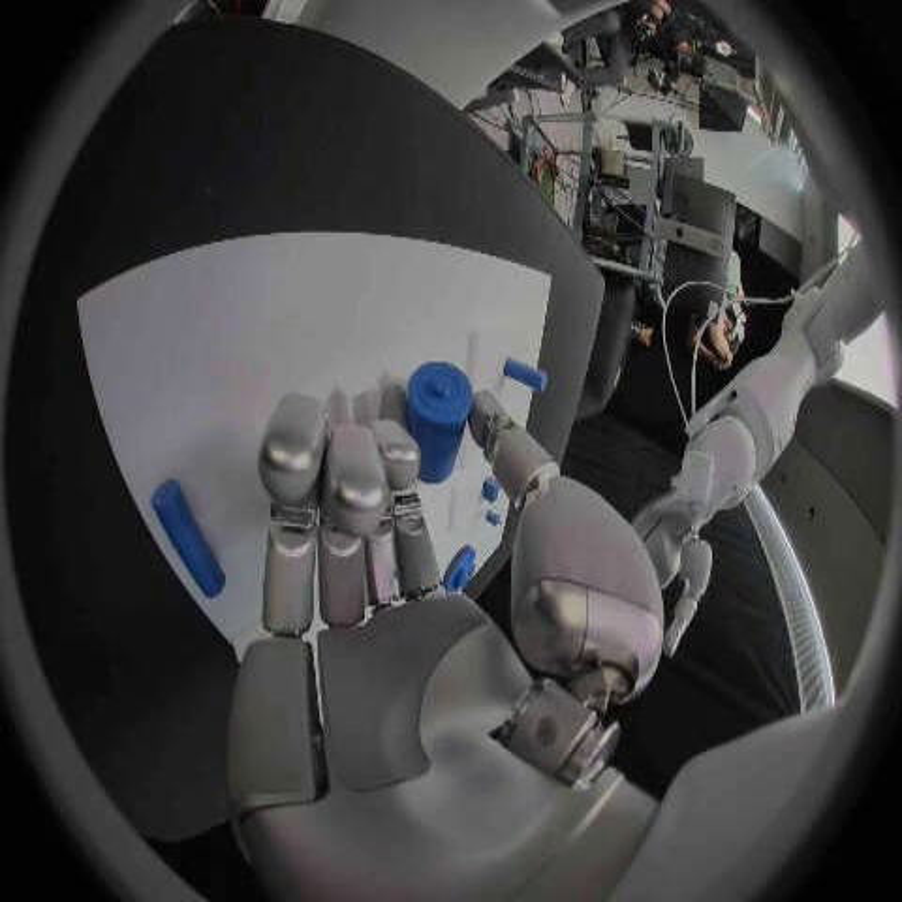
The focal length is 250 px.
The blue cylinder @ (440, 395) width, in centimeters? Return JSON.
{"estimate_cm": 3.3}
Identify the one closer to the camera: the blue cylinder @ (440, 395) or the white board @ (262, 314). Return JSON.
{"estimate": "white board"}
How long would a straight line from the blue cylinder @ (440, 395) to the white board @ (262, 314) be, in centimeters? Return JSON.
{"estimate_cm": 9.6}
